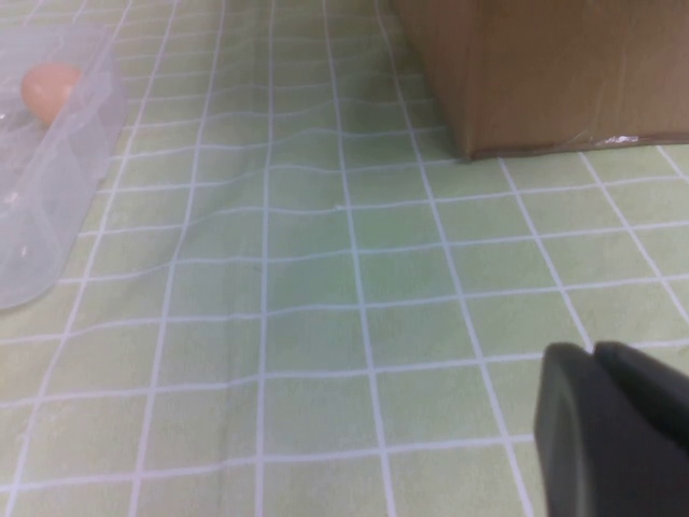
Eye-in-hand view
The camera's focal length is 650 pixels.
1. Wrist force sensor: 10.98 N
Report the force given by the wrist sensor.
10.98 N
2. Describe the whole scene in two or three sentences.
A pale green surface with a grid of white lines fills most of the view. A translucent plastic container with a rounded orange-pink object in it is at the left edge, and a brown cardboard box stands at the top right. A dark, blurry part, likely the gripper, shows in the bottom right corner.
3. Check if the surface at [296, 204] is closer to camera than the surface at [205, 332]. Format: JSON
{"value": false}
4. Where along the depth axis is the cardboard box seen at [538, 65], counting from the camera? (Unit: cm) Format: JSON
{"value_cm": 35.5}
5. how far is it the surface at [422, 46] to the cardboard box seen at [538, 65]
(Unit: cm) Format: JSON
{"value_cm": 14.1}
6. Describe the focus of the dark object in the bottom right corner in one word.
Blurry
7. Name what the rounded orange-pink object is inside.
A translucent plastic container
